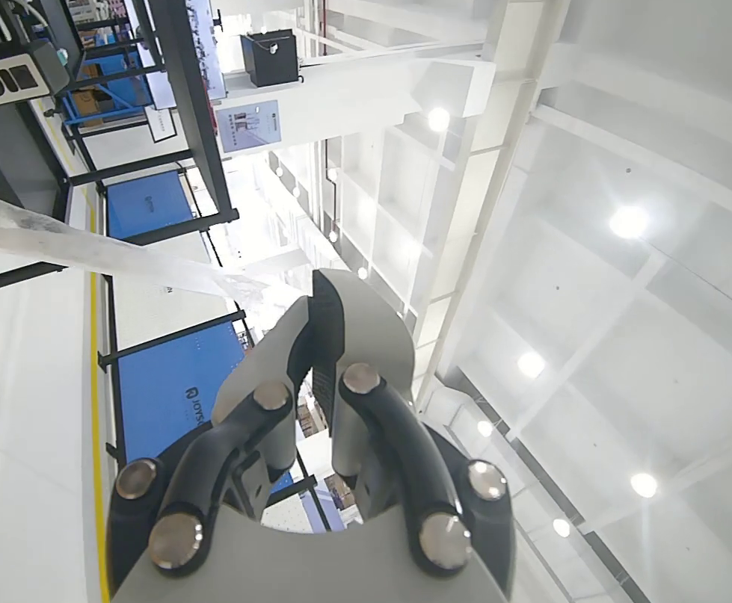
If you measured straight from the spot at [715, 442] to the spot at [632, 427] with a ruler, what would you get? (Unit: meters) Answer in a sentence.
Answer:
The estimated distance from the spot at [632, 427] to the spot at [715, 442] is 0.58 m.
Which is at less depth: the spot at [87, 453] or the spot at [495, 516]? Answer in a sentence.
Answer:
Comparing the spot at [87, 453] and the spot at [495, 516], the smaller distance from the camera belongs to the spot at [495, 516].
how far away is the spot at [632, 427] from the camera in this shot
(Unit: meters) Tell me briefly.
Answer:
The depth at the spot at [632, 427] is 3.22 m.
Which one's further back, the spot at [579, 76] or the spot at [22, 430]? Answer in a sentence.
Answer:
Measured from the camera, the farther of the spot at [579, 76] and the spot at [22, 430] is the spot at [579, 76].
what is distance of the spot at [678, 227] to the camera
(Unit: meters) Answer in a sentence.
Answer:
The distance between the lens and the spot at [678, 227] is 2.49 m.
What distance is the spot at [715, 442] from the camera at? (Unit: meters) Answer in a sentence.
Answer:
The spot at [715, 442] appears at a camera distance of 2.70 m.
Now find how far the spot at [495, 516] is from the spot at [579, 76]. (Unit: meters) Answer in a sentence.
Answer:
The straight-line distance between the spot at [579, 76] and the spot at [495, 516] is 3.40 m.
